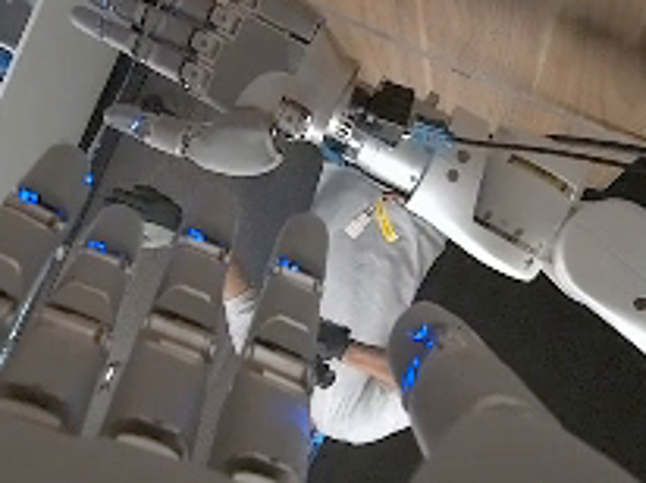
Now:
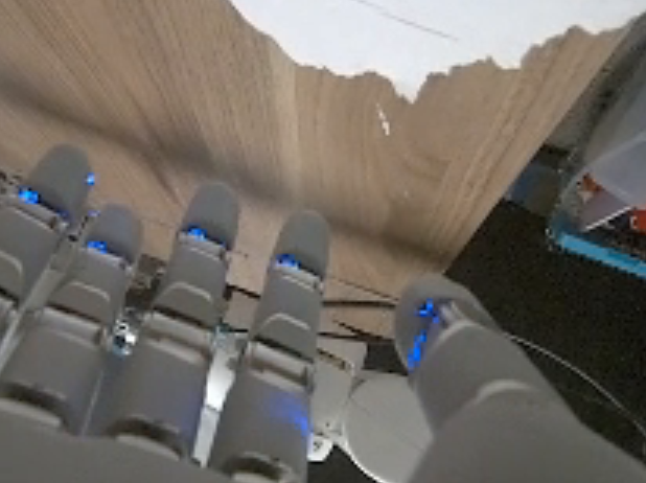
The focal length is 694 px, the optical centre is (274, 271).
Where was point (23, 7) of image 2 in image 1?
out of view
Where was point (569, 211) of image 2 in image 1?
out of view
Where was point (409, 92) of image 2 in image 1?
out of view
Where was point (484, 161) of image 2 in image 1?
out of view
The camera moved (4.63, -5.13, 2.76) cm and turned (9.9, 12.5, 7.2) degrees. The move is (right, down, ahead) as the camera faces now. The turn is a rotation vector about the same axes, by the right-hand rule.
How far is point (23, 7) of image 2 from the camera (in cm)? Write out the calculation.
In image 1: out of view, so can't triangulate
Depth ≈ 33.2 cm
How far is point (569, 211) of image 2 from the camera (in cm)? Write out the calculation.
In image 1: out of view, so can't triangulate
Depth ≈ 169.8 cm
